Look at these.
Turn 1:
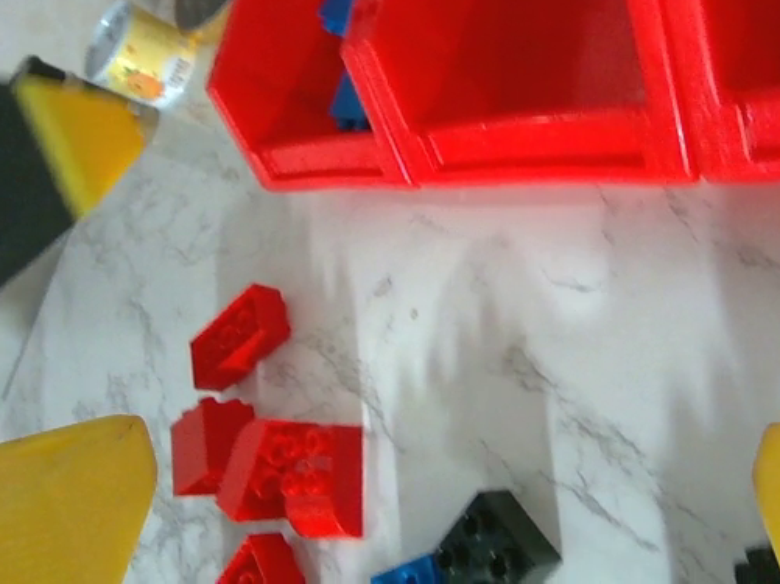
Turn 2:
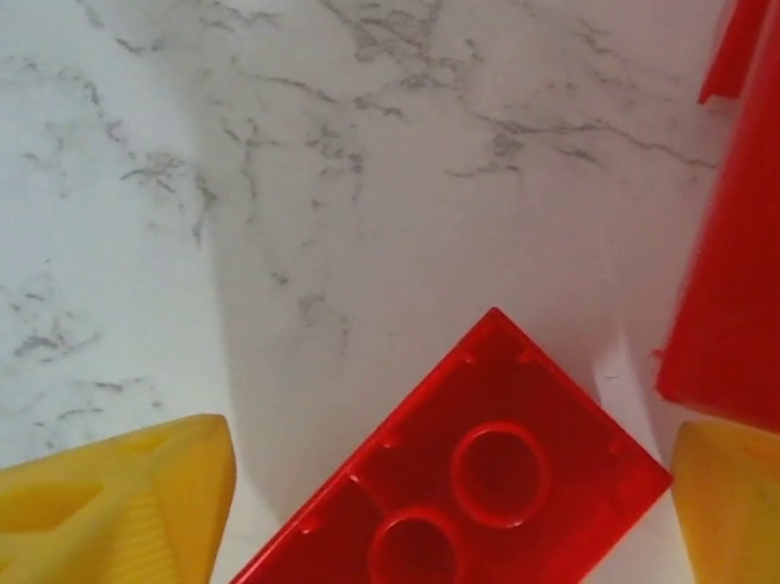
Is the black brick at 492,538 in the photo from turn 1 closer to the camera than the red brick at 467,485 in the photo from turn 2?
No.

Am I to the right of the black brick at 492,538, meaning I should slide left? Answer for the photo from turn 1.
No.

